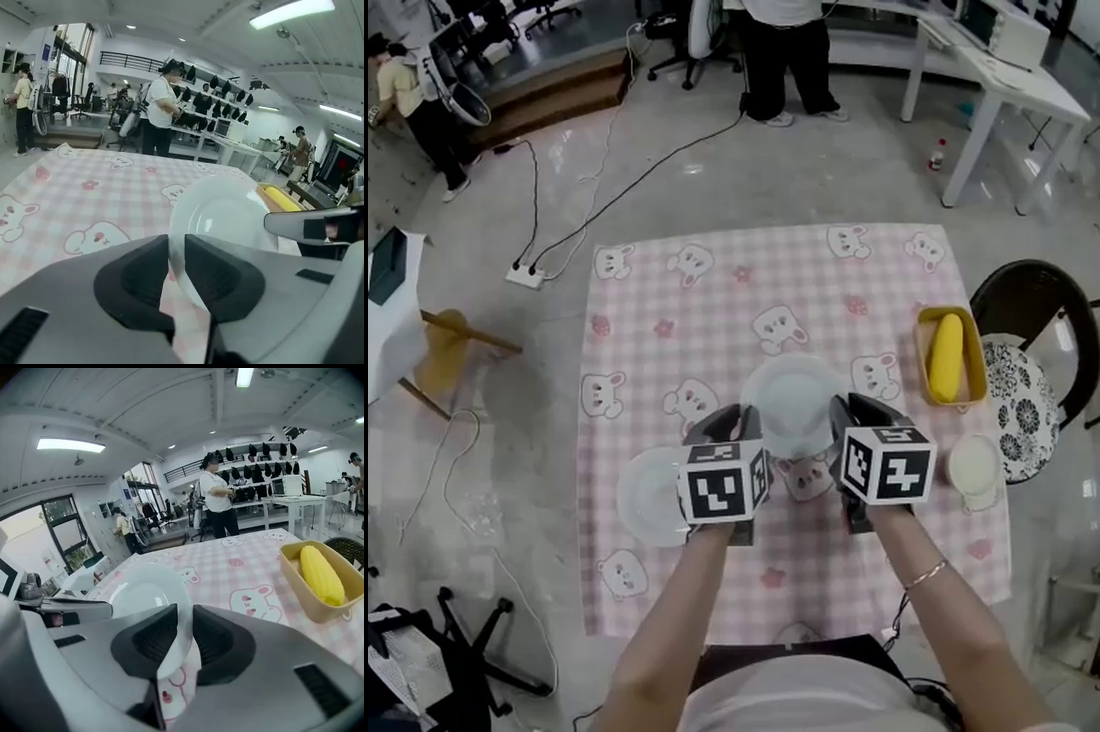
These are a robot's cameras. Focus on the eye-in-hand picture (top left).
range to the surface at [260, 168]	3.40 m
measured depth of the surface at [137, 214]	0.21 m
sensor-to-surface at [65, 99] distance	2.61 m
distance camera to the surface at [247, 158]	1.84 m
